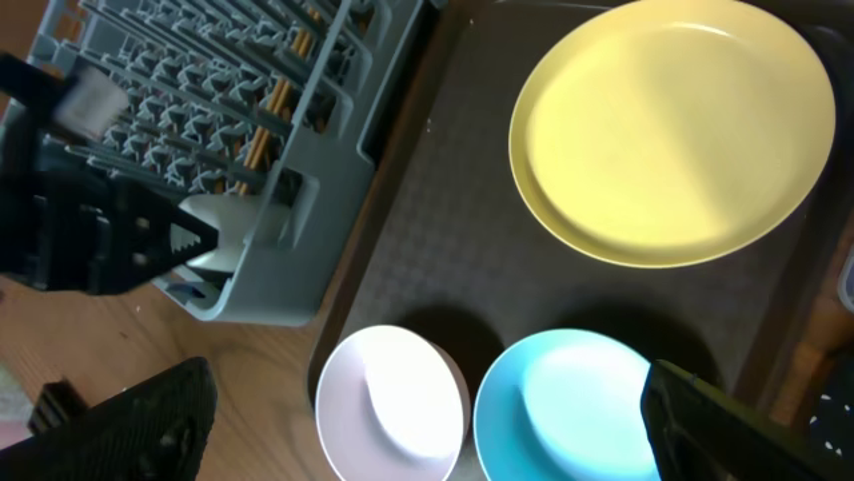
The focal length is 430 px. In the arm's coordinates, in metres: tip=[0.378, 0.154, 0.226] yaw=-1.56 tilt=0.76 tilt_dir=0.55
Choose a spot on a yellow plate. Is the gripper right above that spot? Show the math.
Yellow plate: pixel (674, 114)
Where the gripper would land: (567, 351)
Offset right in the picture ≈ 0.079 m
Offset up in the picture ≈ 0.158 m
Picture right, in the arm's axes = (cos(yaw), sin(yaw)) = (cos(-1.56), sin(-1.56)) = (0.011, -1.000)
Picture up, in the arm's axes = (-sin(yaw), cos(yaw)) = (1.000, 0.011)
Move = offset right * picture right + offset up * picture up = 0.079 * (0.011, -1.000) + 0.158 * (1.000, 0.011) = (0.159, -0.077) m
New position = tip + move = (0.378, 0.154) + (0.159, -0.077) = (0.537, 0.077) m
Length of the move = sqrt(0.159^2 + (-0.077)^2) = 0.177 m
Lined up (within 0.02 m)? 0.177 >= 0.02, so no
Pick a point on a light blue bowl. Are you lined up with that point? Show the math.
Light blue bowl: pixel (558, 421)
Where the gripper would land: (567, 351)
Offset right in the picture ≈ -0.010 m
Offset up in the picture ≈ -0.047 m
Picture right, in the arm's axes = (cos(yaw), sin(yaw)) = (cos(-1.56), sin(-1.56)) = (0.011, -1.000)
Picture up, in the arm's axes = (-sin(yaw), cos(yaw)) = (1.000, 0.011)
Move = offset right * picture right + offset up * picture up = -0.010 * (0.011, -1.000) + (-0.047) * (1.000, 0.011) = (-0.047, 0.009) m
New position = tip + move = (0.378, 0.154) + (-0.047, 0.009) = (0.331, 0.163) m
Length of the move = sqrt((-0.047)^2 + 0.009^2) = 0.048 m
Lined up (within 0.02 m)? 0.048 >= 0.02, so no
